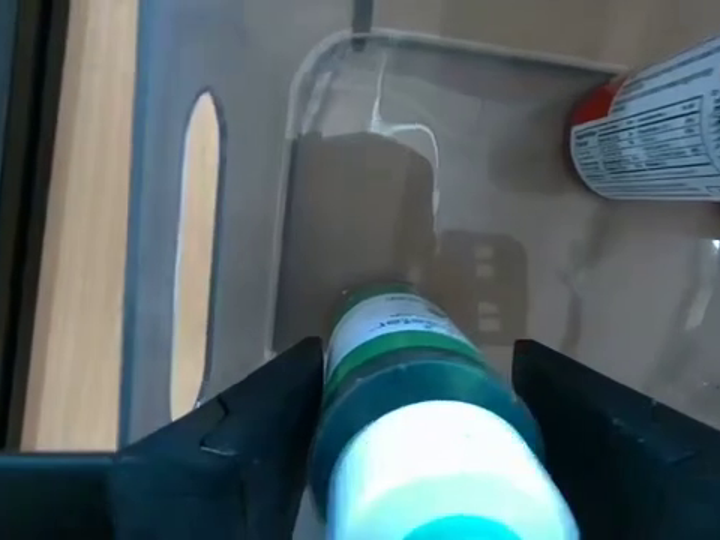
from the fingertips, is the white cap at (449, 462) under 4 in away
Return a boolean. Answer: true
